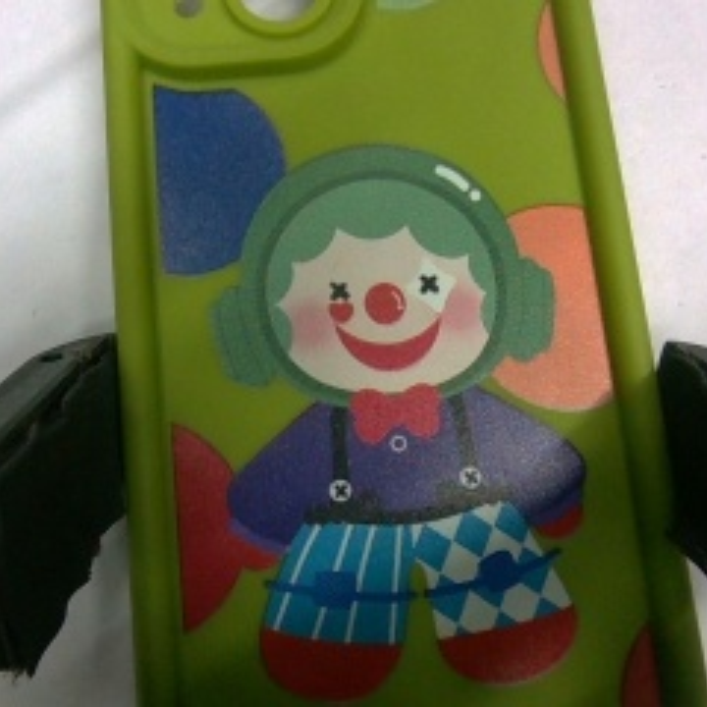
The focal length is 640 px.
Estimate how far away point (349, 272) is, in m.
0.093
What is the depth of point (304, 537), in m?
0.087
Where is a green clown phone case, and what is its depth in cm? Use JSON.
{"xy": [399, 493], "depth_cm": 8.8}
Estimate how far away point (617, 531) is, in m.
0.083
